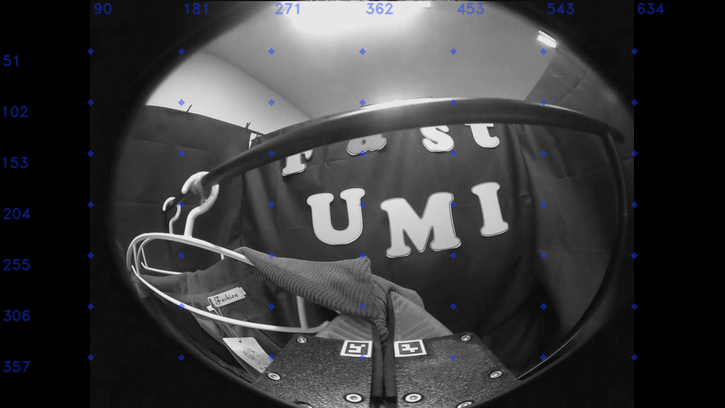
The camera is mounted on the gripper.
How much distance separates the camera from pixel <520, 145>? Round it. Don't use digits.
seventy centimetres
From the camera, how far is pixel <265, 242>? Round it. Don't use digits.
ninety-nine centimetres
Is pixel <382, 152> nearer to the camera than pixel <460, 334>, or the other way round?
pixel <460, 334>
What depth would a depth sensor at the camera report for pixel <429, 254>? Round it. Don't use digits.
seventy-seven centimetres
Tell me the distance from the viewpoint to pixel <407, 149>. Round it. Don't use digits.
ninety-three centimetres
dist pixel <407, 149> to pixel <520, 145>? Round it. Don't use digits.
seventy centimetres
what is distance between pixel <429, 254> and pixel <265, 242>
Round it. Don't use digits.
ninety-four centimetres
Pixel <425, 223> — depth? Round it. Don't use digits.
eighty-one centimetres
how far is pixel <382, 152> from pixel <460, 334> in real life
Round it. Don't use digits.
one hundred centimetres
